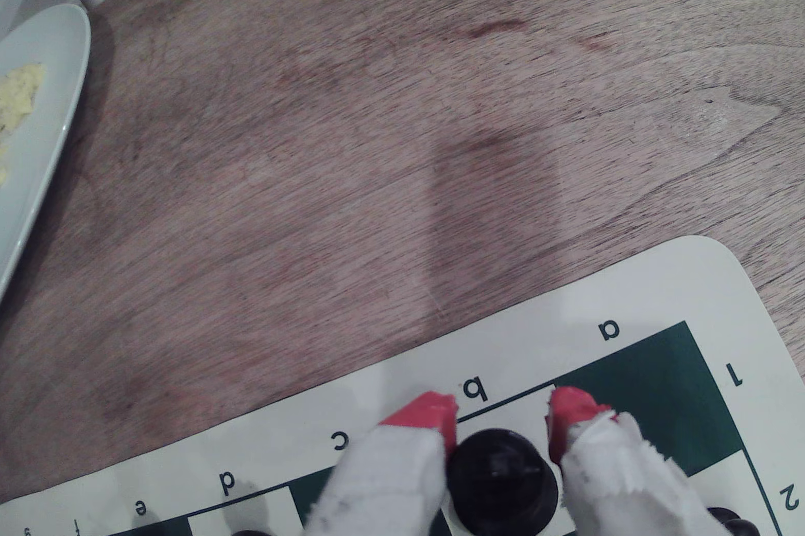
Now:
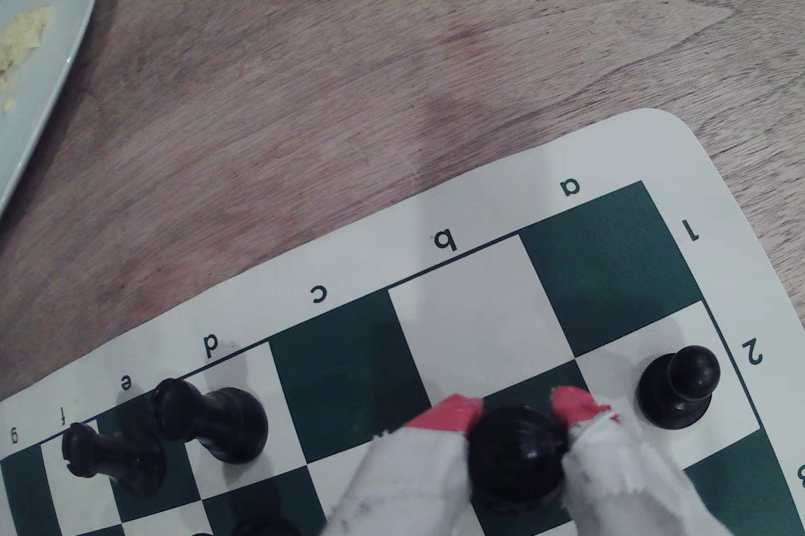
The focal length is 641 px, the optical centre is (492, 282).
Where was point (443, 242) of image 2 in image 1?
[473, 391]
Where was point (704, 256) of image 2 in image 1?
[748, 403]
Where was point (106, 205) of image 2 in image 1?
[107, 312]
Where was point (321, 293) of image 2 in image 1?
[343, 440]
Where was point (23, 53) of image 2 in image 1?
[15, 118]
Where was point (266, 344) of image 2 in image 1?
[285, 488]
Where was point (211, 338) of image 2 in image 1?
[228, 475]
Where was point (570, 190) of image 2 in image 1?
[609, 333]
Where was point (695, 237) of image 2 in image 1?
[739, 382]
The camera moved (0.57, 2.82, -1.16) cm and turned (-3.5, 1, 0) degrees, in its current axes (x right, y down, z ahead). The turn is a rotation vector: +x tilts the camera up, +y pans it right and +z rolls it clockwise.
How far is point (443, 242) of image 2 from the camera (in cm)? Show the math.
Same point in image 1: (473, 391)
Lens distortion: small
Corrected for the turn = (473, 391) rotated by (3.5, -1, 0) degrees = (462, 351)
Shift in y = 351 − 242 = 109 px
Pixels from centre = 351 − 282 = 69 px
Depth = (focal length × move down − pixels from centre × move ahead) ÷ shift = (641 × 2.82 − 69 × (-1.16)) ÷ 109 = (1807.62 − (-80.04)) ÷ 109 = 1887.66 ÷ 109 = 17.3 cm
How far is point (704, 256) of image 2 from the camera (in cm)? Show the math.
Same point in image 1: (748, 403)
Lens distortion: too large to triangulate
Depth by eye ≈ 16.1 cm
